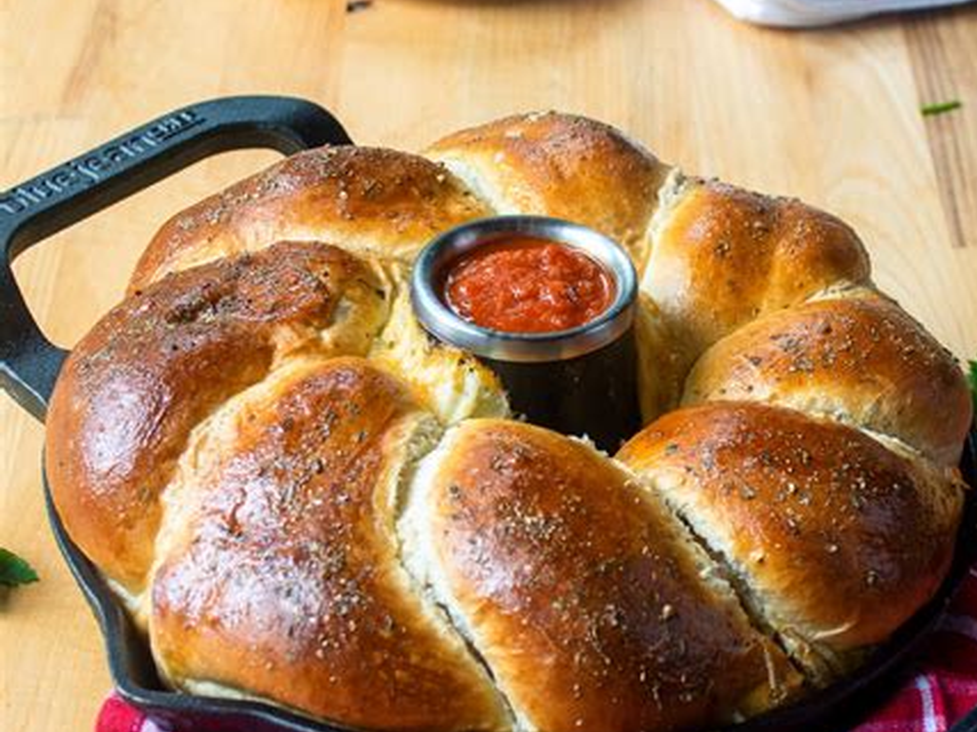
**How far into the scene is the black ramekin at x=547, y=357, counting from the camera, in inches? Roughly is fine.**
36in

**How far into the scene is the golden brown bread roll at x=472, y=511, counting from the camera, in inches? Roughly is fine.**
34in

**How far into the scene is the red tomato dipping sauce at x=527, y=287, counting from the camera, in inches? Roughly is fine.**
37in

**How far into the scene is the point at x=943, y=492, counting from the camera, in inches? Roughly is fine.**
36in

**How far into the scene is the point at x=952, y=243, counting from the camera, in inches? Roughly is fine.**
47in

